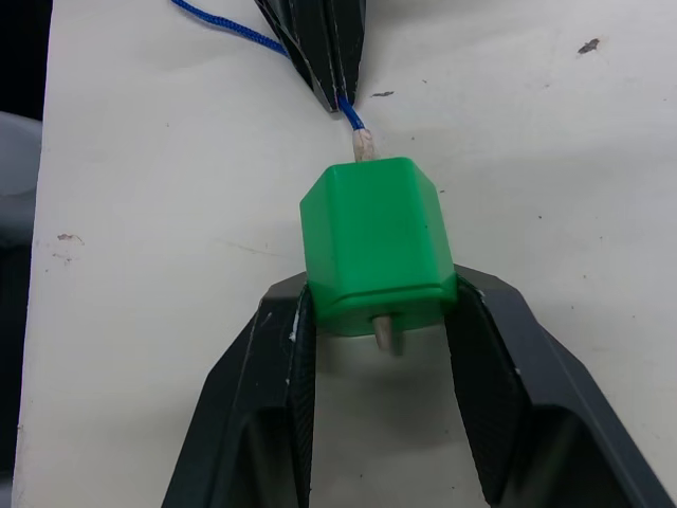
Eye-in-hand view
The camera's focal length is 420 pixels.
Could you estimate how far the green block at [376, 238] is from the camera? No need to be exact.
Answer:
approximately 8 cm
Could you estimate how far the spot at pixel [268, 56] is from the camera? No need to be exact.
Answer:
approximately 13 cm
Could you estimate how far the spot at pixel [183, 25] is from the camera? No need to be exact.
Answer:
approximately 14 cm
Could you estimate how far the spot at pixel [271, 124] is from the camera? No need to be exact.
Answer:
approximately 12 cm
